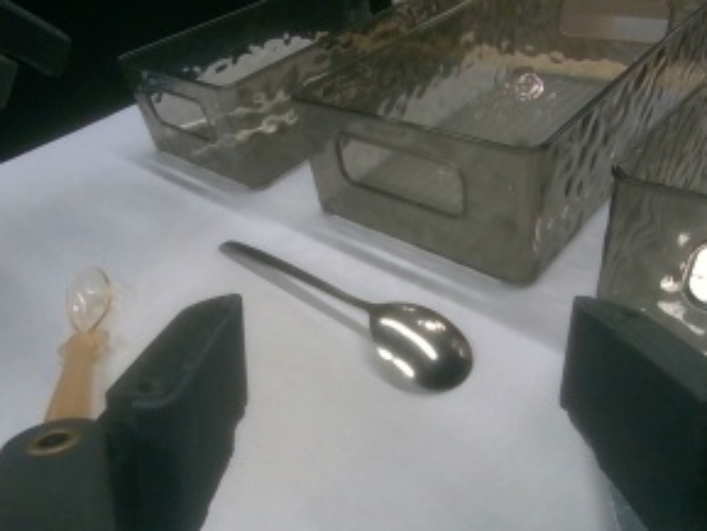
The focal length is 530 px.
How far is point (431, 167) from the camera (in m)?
0.27
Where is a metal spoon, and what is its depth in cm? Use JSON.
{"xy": [377, 321], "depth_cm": 24.8}
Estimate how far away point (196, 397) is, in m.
0.07
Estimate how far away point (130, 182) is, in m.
0.42
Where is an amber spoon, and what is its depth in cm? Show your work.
Pixel: (81, 336)
Opposite edges: (64, 342), (103, 349)
Span in the image = sqrt((103 - 64)^2 + (349 - 342)^2) = 40 px
Physical span: about 2.1 cm
Distance from the camera = focal length * physical span / span in the image = 530 * 2.1 / 40 = 27.8 cm
